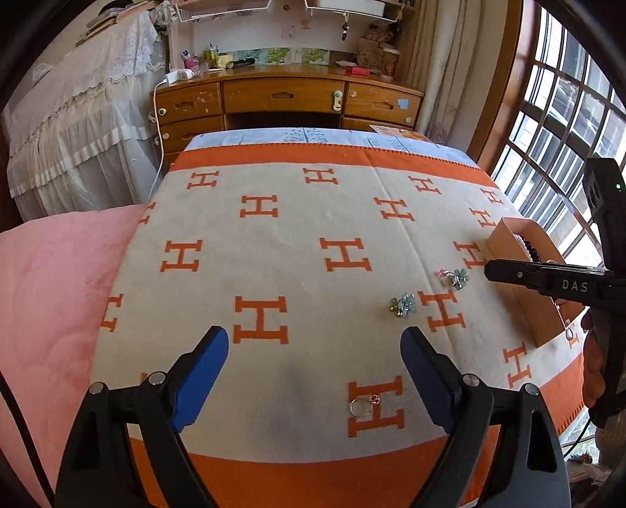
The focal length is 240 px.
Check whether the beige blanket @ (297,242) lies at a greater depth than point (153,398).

Yes.

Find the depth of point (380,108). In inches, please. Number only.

32.6

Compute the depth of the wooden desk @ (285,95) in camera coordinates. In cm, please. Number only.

78.2

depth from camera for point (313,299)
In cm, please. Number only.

21.2

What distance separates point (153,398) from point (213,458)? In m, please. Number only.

0.118

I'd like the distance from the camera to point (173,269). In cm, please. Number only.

22.0

